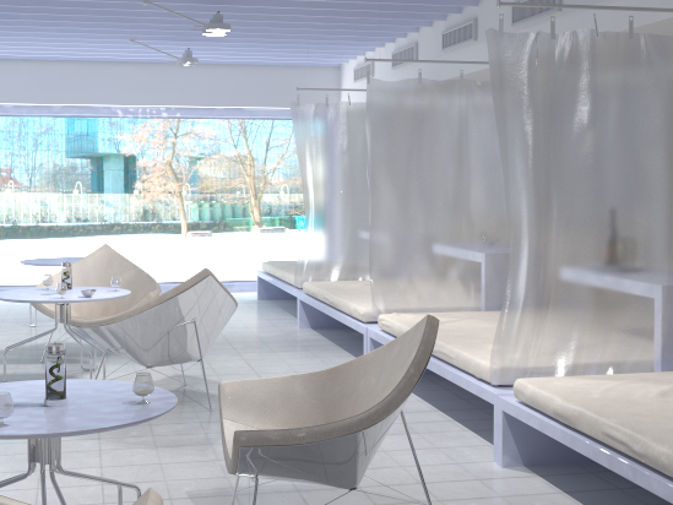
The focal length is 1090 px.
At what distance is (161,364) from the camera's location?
19.4 ft

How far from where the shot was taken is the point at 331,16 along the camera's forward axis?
8160mm

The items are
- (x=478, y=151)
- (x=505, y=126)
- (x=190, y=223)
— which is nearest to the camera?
(x=505, y=126)

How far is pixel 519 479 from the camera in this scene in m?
4.47

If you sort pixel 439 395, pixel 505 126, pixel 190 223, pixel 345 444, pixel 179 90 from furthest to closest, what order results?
1. pixel 190 223
2. pixel 179 90
3. pixel 439 395
4. pixel 505 126
5. pixel 345 444

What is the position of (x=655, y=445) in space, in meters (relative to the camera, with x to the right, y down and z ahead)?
(1.00, 0.60, 3.43)

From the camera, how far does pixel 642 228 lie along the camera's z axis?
480cm

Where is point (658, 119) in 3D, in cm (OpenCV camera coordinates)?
(141, -58, 475)

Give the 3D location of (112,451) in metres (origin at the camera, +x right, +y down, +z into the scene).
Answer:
(-1.01, 0.90, 4.91)

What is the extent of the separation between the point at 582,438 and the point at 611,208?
1.23m

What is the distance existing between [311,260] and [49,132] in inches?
207

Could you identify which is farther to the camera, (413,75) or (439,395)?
(413,75)

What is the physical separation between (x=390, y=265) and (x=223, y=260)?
22.3 ft

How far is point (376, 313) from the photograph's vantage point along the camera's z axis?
6794 millimetres

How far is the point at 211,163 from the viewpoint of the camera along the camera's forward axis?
13.3m

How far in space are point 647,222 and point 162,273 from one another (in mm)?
9180

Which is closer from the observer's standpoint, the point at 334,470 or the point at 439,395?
the point at 334,470

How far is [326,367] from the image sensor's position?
7.13m

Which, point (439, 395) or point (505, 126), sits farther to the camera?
point (439, 395)

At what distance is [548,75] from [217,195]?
9.02 m

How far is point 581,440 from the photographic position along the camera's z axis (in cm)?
391

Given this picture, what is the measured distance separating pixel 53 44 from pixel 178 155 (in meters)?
3.33

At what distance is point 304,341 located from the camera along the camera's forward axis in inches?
325
